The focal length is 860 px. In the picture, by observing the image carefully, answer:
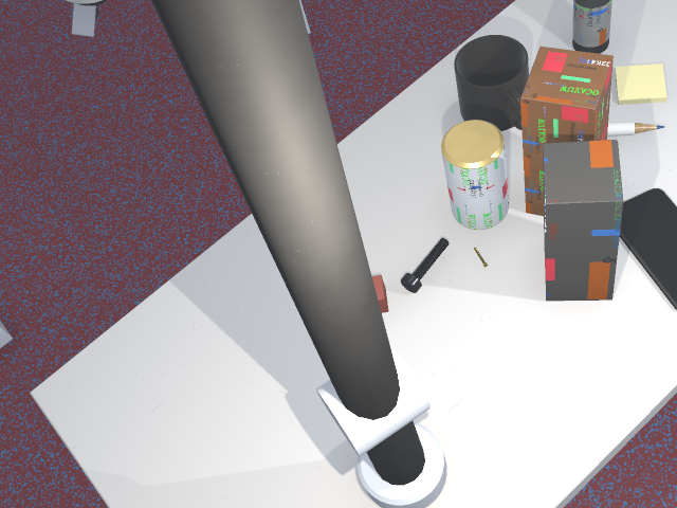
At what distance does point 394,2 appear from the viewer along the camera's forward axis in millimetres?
2457

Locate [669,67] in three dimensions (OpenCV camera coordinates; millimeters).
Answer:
(407, -230, 1061)

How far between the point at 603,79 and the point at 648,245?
20.5 centimetres

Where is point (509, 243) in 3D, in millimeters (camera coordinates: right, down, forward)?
(193, -11, 973)

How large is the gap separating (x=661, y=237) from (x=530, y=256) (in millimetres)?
139

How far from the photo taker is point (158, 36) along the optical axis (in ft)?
8.505

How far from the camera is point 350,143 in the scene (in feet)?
3.615

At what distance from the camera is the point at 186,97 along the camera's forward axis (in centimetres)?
242.3

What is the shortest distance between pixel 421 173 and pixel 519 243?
0.158m

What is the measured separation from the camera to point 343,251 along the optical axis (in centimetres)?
44.3

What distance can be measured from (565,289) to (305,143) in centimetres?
60.4

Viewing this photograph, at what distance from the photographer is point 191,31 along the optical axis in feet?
0.949

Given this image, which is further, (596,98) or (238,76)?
(596,98)

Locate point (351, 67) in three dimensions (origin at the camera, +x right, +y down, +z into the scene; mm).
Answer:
(36, -509, 2354)

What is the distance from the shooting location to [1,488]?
188.2 cm

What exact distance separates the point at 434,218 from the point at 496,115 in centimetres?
14.9

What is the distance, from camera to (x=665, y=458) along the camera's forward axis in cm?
162.5

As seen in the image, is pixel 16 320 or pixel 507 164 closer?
pixel 507 164

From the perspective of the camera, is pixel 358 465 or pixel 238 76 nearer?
pixel 238 76

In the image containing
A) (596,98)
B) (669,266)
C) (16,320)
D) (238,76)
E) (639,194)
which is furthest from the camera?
(16,320)

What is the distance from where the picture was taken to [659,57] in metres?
1.072

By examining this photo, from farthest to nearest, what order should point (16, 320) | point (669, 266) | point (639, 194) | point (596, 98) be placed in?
point (16, 320) > point (639, 194) > point (669, 266) > point (596, 98)

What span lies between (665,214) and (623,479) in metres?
0.842
